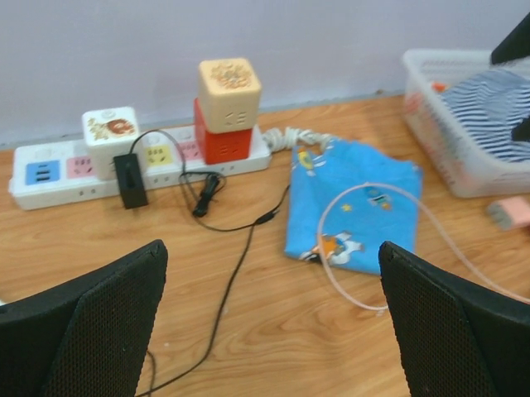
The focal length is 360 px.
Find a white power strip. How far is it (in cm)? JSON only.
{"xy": [55, 181], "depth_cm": 39.8}
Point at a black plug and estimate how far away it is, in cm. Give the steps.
Pixel: (130, 182)
Endpoints: (124, 155), (136, 206)
Span in pixels = √((136 - 124)² + (206 - 155)²) = 52 px
Actual span ≈ 5.7 cm
Distance = focal length · actual span / span in pixels = 360 · 5.7 / 52 = 39.5 cm
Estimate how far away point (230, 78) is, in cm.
36.8
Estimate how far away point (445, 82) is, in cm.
60.3
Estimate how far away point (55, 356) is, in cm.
7.5
